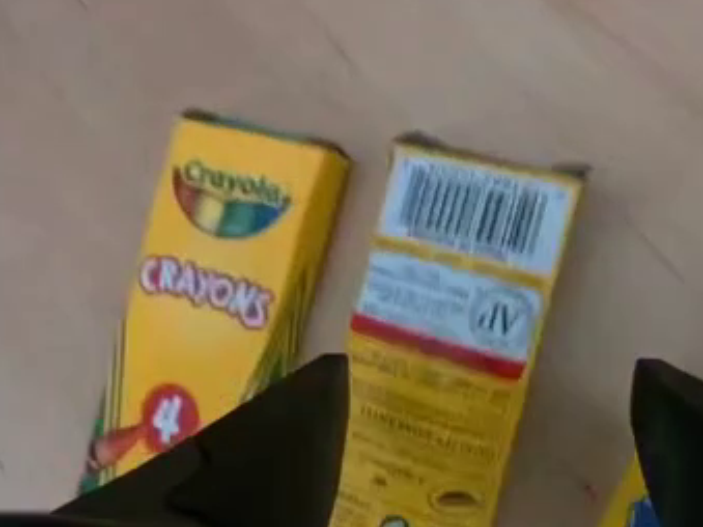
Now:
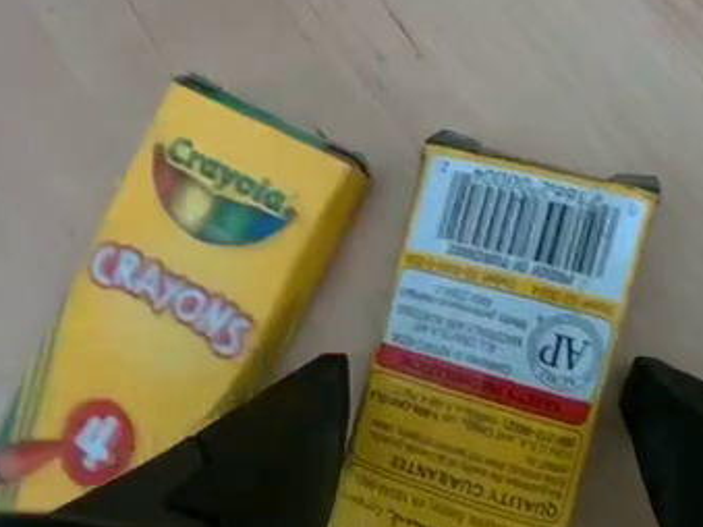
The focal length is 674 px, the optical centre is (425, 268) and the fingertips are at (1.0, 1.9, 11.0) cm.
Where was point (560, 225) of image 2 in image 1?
[498, 210]
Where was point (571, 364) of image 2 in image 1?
[506, 328]
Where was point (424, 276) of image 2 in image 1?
[388, 256]
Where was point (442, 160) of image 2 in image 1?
[405, 158]
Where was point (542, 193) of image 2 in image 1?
[483, 183]
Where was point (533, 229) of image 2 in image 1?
[475, 214]
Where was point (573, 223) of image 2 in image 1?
[508, 208]
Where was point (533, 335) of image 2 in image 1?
[474, 304]
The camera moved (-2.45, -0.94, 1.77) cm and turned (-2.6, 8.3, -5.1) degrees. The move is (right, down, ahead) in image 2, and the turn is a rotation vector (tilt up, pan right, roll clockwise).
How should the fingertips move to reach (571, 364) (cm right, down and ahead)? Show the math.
In image 1: (506, 328)
Lens distortion: small
Without the rotation = (506, 328) rotated by (2.6, -8.3, 5.1) degrees = (404, 300)
Disparity in x = 404 - 571 = -167 px
Pixels from centre = 404 - 425 = -21 px
Depth = (focal length · move right - pixels from centre · move ahead) / disparity = (674 · (-2.45) - (-21) · 1.77) / (-167) = (-1651.3 - (-37.17)) / (-167) = -1614.13 / (-167) = 9.7 cm
Right of the camera = (x - centre x) · depth / focal length = (571 - 425) · 9.7 / 674 = 2.1 cm
Down from the camera = (y - centre y) · depth / focal length = (364 - 268) · 9.7 / 674 = 1.4 cm
Offset = (right, down, depth) - fingertips = (2.1, 1.4, 9.7) - (1.0, 1.9, 11.0) = (1.1, -0.5, -1.3) cm
If I closed now, would that point be between the fingertips? yes
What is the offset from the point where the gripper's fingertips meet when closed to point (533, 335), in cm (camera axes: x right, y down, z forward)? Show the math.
In image 1: (474, 304)
Lens distortion: small
Without the rotation = (474, 304) rotated by (2.6, -8.3, 5.1) degrees = (374, 273)
Disparity in x = 374 - 533 = -159 px
Pixels from centre = 374 - 425 = -51 px
Depth = (focal length · move right - pixels from centre · move ahead) / disparity = (674 · (-2.45) - (-51) · 1.77) / (-159) = (-1651.3 - (-90.27)) / (-159) = -1561.03 / (-159) = 9.8 cm
Right of the camera = (x - centre x) · depth / focal length = (533 - 425) · 9.8 / 674 = 1.6 cm
Down from the camera = (y - centre y) · depth / focal length = (335 - 268) · 9.8 / 674 = 1.0 cm
Offset = (right, down, depth) - fingertips = (1.6, 1.0, 9.8) - (1.0, 1.9, 11.0) = (0.6, -0.9, -1.2) cm
If I closed now, would that point be between the fingertips? maybe
